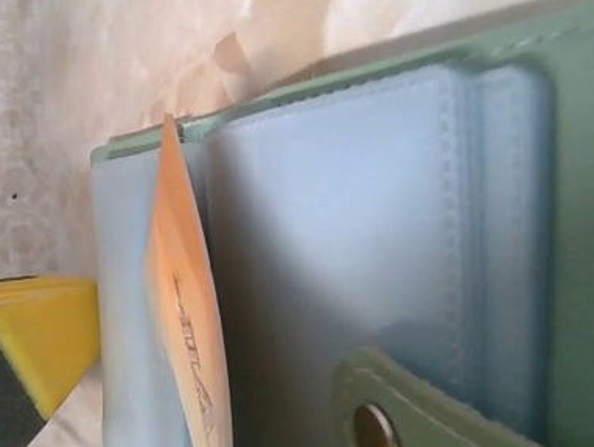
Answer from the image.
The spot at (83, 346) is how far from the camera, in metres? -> about 0.166 m
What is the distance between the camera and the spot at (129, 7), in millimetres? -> about 166 mm
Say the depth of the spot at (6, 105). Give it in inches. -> about 12.1 in
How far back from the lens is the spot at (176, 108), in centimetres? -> about 14.6 cm
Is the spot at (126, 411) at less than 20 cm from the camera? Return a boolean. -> true
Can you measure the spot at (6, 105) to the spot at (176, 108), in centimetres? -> about 20.5 cm
